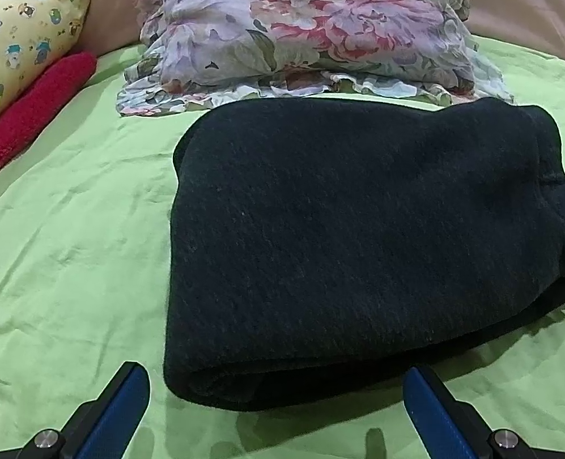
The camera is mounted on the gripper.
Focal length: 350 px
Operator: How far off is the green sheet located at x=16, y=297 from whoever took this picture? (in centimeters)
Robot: Close to 17.9cm.
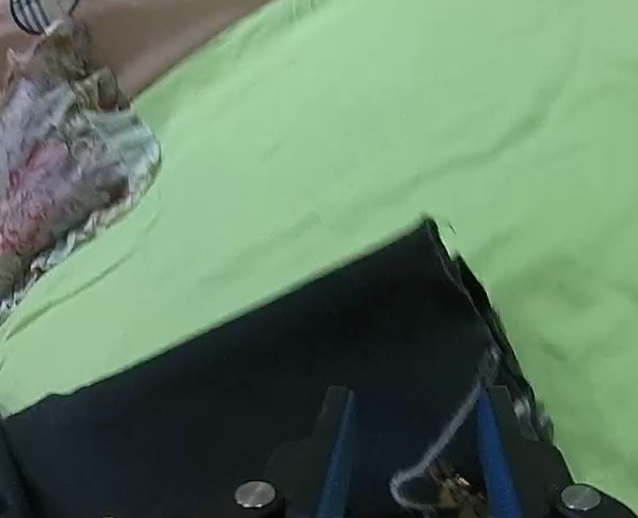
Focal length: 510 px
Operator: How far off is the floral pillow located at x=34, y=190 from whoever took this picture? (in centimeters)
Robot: Close to 56.5cm.
